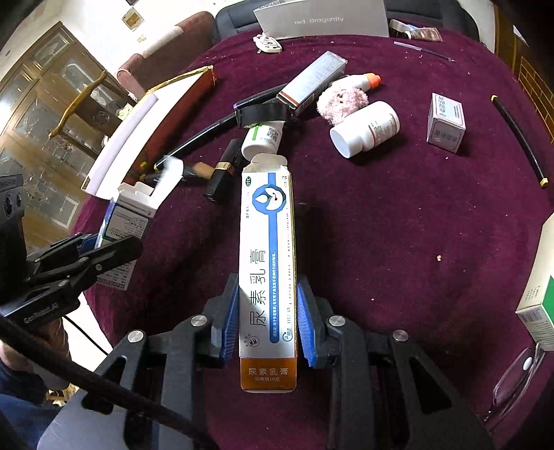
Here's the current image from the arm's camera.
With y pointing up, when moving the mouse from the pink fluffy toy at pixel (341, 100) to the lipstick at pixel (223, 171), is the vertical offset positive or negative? negative
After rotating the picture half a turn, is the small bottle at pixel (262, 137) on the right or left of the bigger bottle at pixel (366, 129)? right
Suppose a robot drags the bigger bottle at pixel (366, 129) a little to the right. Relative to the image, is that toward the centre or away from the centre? away from the centre
